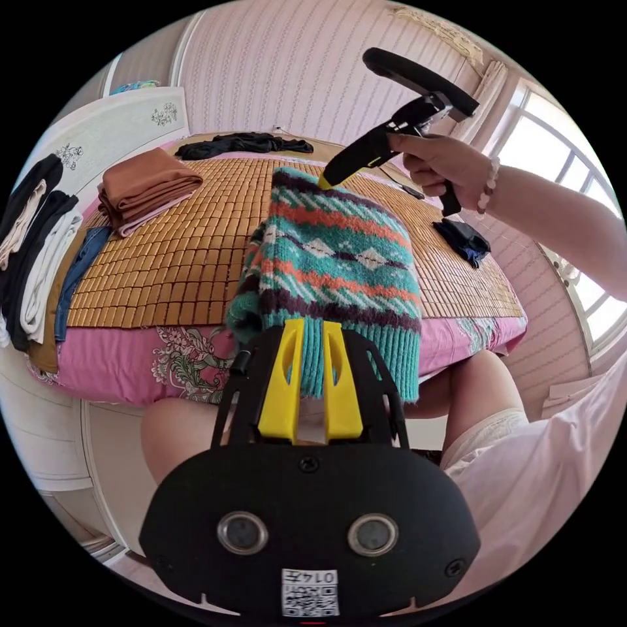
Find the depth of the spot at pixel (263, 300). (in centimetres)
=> Roughly 19.8 cm.
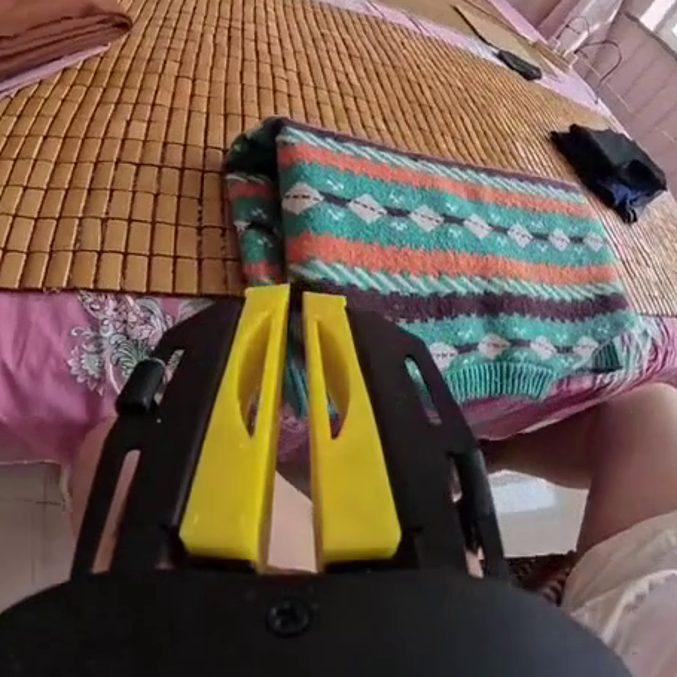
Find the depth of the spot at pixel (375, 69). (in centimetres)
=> Roughly 79.9 cm.
